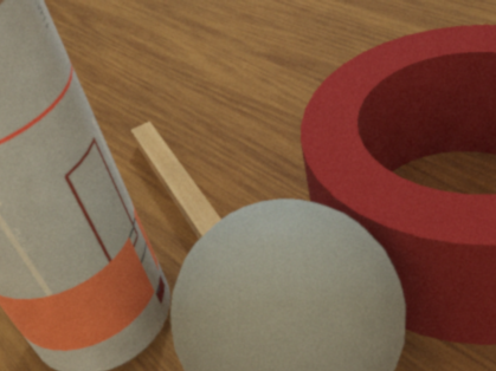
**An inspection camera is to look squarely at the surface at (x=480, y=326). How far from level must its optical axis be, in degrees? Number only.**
0

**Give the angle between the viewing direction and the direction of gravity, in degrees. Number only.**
49

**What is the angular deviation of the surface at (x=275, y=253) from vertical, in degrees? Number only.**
80

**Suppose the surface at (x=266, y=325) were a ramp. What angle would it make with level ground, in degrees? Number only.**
36

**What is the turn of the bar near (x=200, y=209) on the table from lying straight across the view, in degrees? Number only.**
63

